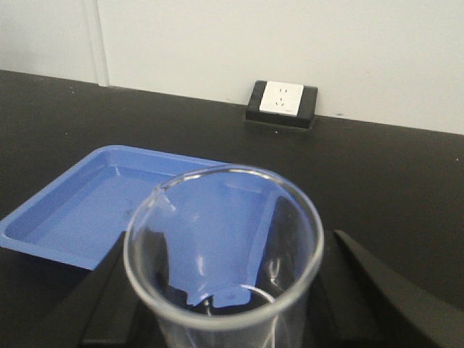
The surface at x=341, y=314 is 26.2 centimetres above the table.
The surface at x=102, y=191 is 0.0 centimetres above the table.
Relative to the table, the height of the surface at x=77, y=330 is 26.6 centimetres.
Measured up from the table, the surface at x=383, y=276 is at 26.6 centimetres.
